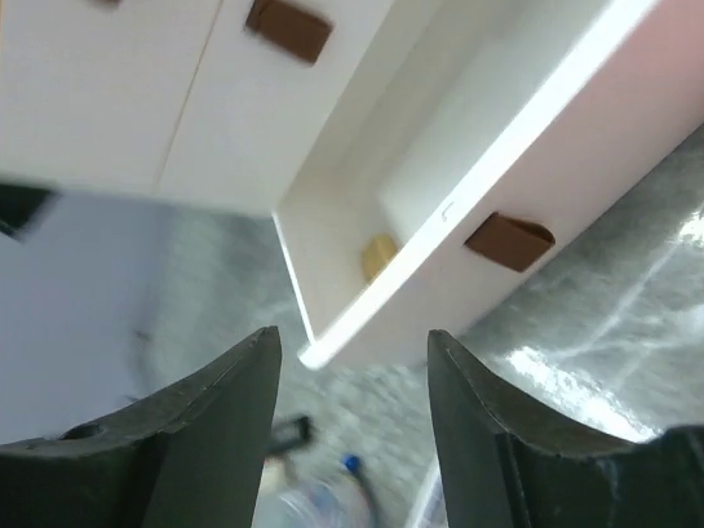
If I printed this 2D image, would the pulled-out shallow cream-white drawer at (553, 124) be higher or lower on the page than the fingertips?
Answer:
Higher.
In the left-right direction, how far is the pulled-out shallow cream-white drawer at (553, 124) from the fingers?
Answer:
Right 6.7 cm.
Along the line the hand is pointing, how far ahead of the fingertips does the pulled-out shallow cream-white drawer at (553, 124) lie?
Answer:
6.9 cm.
